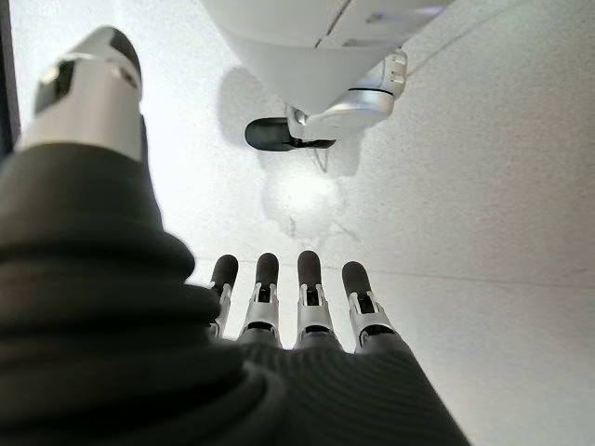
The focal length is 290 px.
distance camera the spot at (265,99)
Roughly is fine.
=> Roughly 64 cm from the viewpoint.
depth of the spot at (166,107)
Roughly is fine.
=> Close to 65 cm.
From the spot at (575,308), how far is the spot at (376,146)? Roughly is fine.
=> That's roughly 62 cm.
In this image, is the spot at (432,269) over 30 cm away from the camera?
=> yep
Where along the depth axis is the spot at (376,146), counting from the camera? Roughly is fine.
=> It's about 65 cm away.
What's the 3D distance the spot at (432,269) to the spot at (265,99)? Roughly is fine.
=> The distance is about 55 cm.
